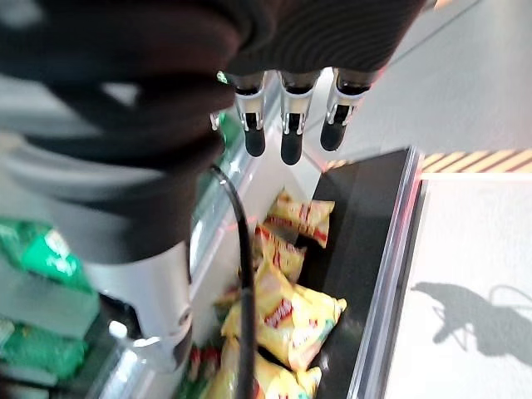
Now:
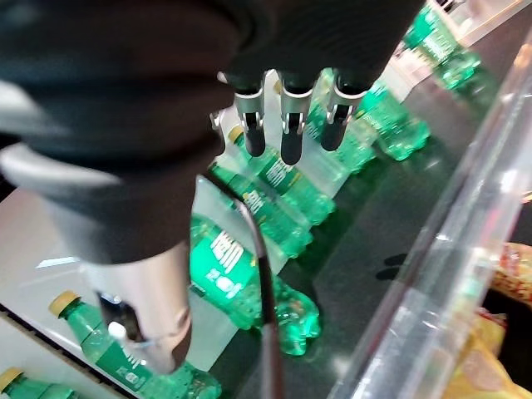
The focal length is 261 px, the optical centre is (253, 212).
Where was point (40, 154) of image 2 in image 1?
on the gripper
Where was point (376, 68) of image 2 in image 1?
on the gripper
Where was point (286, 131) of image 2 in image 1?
on the gripper
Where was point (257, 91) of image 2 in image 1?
on the gripper
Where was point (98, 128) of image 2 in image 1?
on the gripper
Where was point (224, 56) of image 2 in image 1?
on the gripper
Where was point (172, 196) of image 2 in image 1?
on the gripper
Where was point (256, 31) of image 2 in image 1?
on the gripper
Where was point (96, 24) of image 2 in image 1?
on the gripper
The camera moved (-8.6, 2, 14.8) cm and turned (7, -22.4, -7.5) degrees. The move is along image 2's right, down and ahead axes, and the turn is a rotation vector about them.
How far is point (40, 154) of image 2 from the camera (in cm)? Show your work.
Same point in image 1: it moves with the camera, so can't triangulate
Depth by eye ≈ 5.4 cm
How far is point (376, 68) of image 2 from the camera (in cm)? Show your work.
Same point in image 1: it moves with the camera, so can't triangulate
Depth by eye ≈ 8.9 cm
